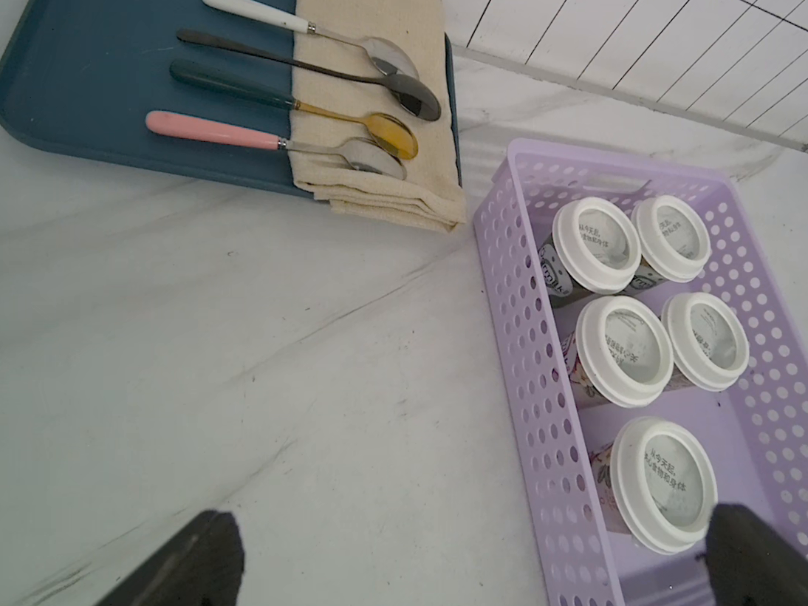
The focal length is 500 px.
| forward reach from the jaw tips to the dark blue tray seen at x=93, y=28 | 31.5 centimeters |
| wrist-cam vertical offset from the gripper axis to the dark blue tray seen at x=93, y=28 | 5.7 centimeters up |
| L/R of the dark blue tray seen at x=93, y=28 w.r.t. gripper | left |
